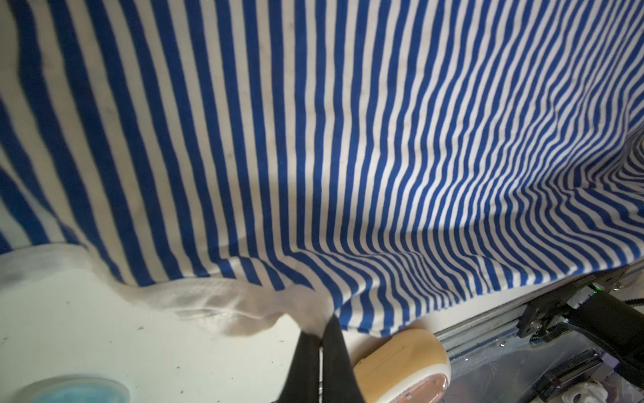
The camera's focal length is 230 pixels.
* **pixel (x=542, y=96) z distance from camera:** 14 cm
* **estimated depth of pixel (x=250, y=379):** 19 cm
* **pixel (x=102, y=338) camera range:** 13 cm
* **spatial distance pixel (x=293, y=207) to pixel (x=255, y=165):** 3 cm
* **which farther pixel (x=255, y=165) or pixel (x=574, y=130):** pixel (x=574, y=130)
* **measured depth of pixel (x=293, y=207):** 12 cm
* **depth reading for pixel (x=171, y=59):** 8 cm
